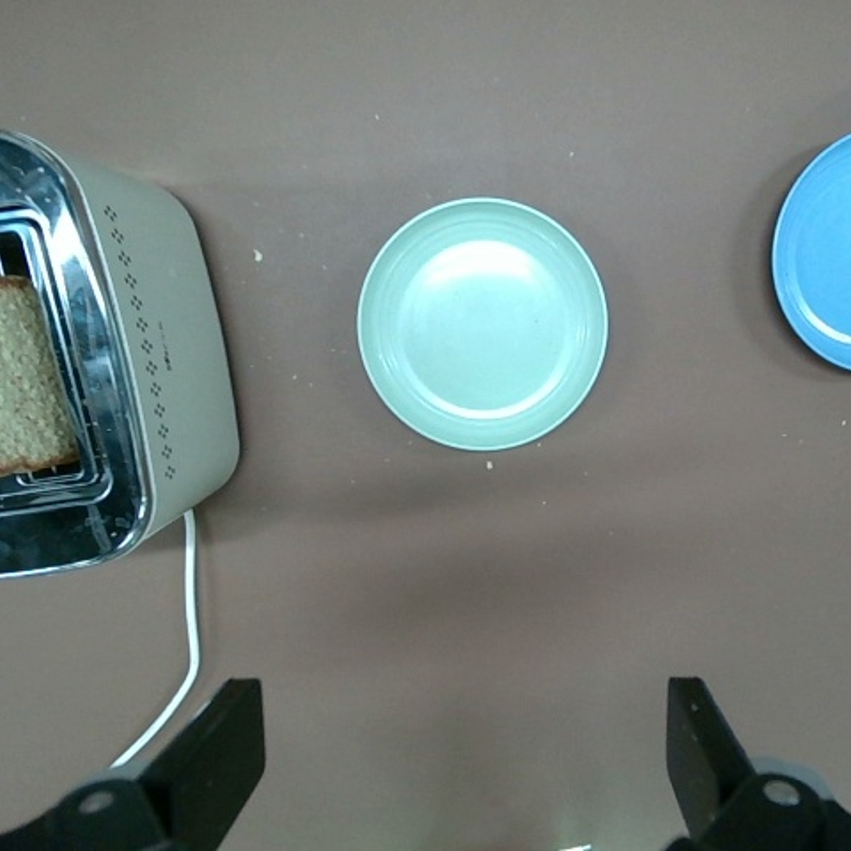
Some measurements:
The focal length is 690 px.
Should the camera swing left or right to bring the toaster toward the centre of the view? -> left
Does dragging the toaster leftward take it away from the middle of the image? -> yes
